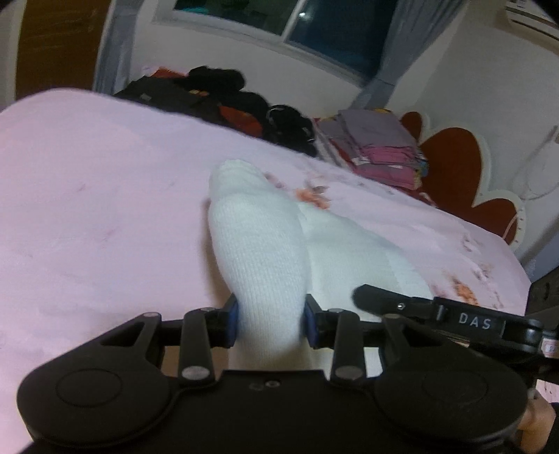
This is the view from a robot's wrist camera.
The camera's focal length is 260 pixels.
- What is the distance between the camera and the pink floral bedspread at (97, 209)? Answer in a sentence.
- The depth is 0.7 feet.
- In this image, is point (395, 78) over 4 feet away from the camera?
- Yes.
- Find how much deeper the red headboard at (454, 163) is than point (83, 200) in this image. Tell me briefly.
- Just about 3.7 feet.
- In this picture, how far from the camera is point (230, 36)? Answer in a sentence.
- I'd estimate 4.4 feet.
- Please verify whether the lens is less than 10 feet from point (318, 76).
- Yes.
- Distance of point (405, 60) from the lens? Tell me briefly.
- 4.8 feet or so.
